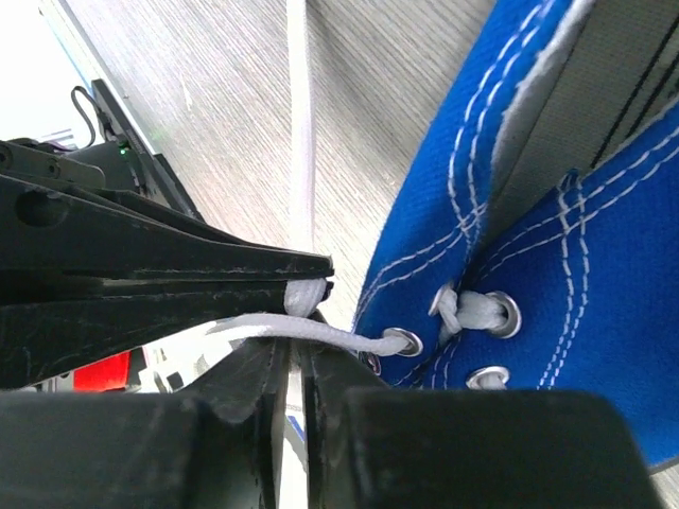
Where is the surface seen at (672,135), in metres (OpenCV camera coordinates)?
(0.046, -0.017, 0.067)

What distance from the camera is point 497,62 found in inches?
2.29

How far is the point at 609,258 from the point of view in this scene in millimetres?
82

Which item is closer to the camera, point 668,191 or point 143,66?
point 668,191

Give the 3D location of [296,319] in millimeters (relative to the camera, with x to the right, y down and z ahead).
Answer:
(-11, 17, 116)

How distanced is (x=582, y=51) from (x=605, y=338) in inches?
2.49

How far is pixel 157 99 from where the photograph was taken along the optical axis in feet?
1.13

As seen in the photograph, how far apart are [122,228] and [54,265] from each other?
16mm

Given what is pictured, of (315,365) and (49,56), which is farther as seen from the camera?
(49,56)

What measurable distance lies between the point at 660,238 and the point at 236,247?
0.09 m

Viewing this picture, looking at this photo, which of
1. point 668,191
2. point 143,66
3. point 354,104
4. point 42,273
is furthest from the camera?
point 143,66

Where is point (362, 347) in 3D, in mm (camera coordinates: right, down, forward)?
(5, 21, 103)

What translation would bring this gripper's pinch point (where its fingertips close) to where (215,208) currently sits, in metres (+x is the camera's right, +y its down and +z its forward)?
(-0.078, -0.052, 0.188)

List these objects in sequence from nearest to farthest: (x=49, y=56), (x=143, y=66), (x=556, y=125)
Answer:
(x=556, y=125) → (x=143, y=66) → (x=49, y=56)

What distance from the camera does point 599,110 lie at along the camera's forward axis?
0.11 meters

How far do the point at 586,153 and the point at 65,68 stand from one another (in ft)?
2.11

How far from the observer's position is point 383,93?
16.0cm

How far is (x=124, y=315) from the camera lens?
0.10m

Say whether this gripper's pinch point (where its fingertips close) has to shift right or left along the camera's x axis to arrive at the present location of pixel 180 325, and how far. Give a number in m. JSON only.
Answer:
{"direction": "left", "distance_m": 0.024}

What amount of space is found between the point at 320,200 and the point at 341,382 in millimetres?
146

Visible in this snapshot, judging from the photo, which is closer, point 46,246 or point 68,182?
point 46,246

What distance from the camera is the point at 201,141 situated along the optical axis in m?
0.31

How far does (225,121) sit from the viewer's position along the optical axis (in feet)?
0.87

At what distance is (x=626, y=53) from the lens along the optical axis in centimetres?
10.0

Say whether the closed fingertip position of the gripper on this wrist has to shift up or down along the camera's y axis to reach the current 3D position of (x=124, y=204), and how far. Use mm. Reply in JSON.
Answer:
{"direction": "up", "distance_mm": 34}

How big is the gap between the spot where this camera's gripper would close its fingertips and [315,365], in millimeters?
61

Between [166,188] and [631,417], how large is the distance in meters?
0.37
